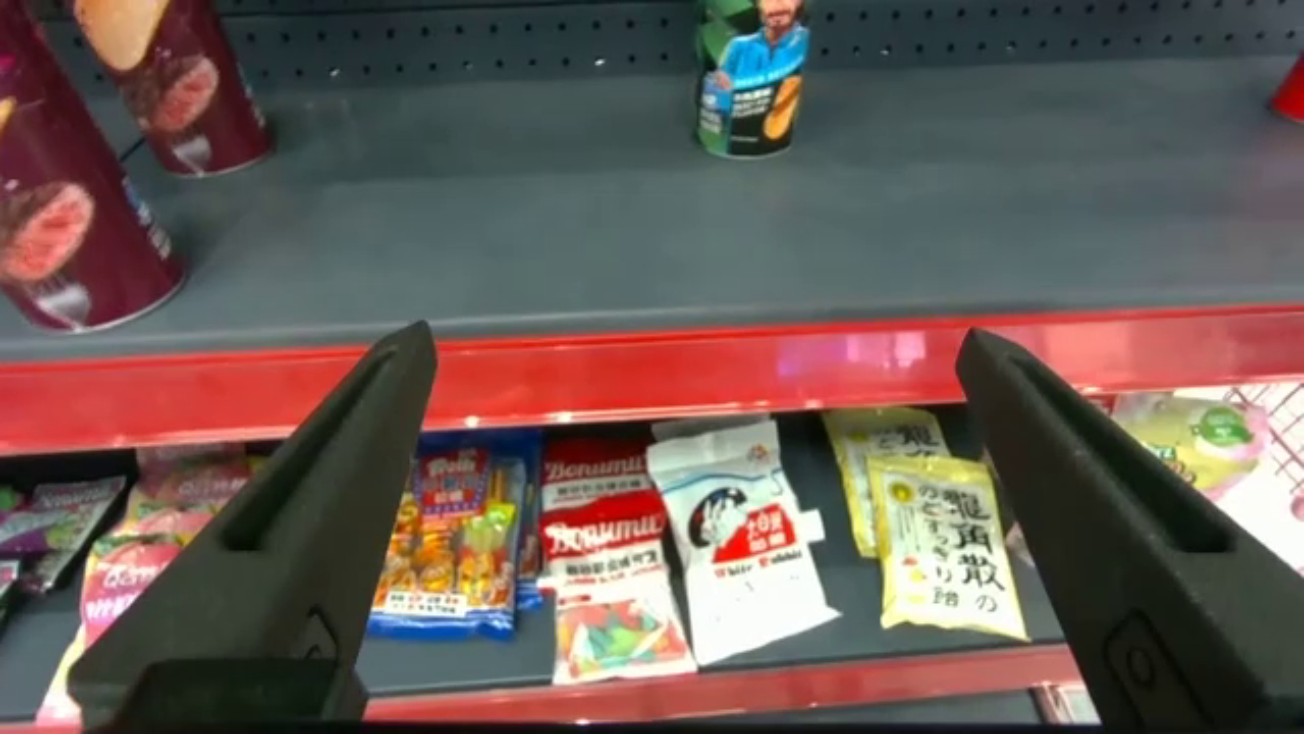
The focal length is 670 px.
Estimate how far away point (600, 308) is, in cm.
30.5
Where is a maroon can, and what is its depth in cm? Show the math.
Pixel: (155, 39)
Edge pixels: (124, 101), (231, 48)
Apparent span = √((231 - 124)² + (101 - 48)²) = 119 px
Physical span ≈ 6.8 cm
Depth = focal length · physical span / apparent span = 670 · 6.8 / 119 = 38.3 cm
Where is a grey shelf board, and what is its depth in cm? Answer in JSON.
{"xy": [496, 206], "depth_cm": 37.7}
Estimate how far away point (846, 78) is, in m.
0.520
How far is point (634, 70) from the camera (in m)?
0.517
